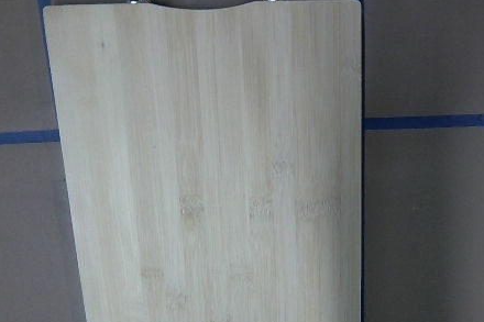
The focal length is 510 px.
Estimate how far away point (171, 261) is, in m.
0.43
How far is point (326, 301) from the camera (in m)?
0.45
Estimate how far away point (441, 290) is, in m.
0.46
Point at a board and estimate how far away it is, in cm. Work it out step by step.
Pixel: (211, 185)
Edge pixels: (69, 204), (361, 172)
Span in the image = sqrt((361 - 69)^2 + (204 - 172)^2) = 294 px
Physical span ≈ 24.3 cm
Distance = focal length * physical span / span in the image = 510 * 24.3 / 294 = 42.2 cm
